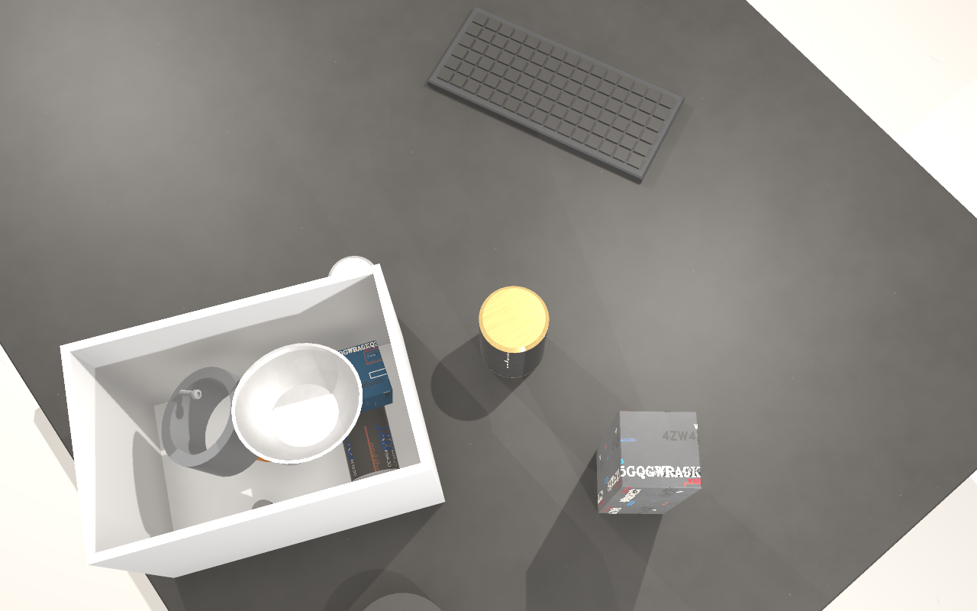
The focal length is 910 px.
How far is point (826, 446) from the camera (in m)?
1.018
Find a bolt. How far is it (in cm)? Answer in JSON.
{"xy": [192, 394], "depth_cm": 87.9}
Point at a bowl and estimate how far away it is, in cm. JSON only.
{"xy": [297, 403], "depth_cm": 87.8}
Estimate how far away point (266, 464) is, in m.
1.013
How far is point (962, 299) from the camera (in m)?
1.075
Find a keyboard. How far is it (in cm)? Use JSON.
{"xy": [557, 93], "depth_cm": 115.2}
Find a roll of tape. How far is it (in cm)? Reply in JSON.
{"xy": [193, 422], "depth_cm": 91.6}
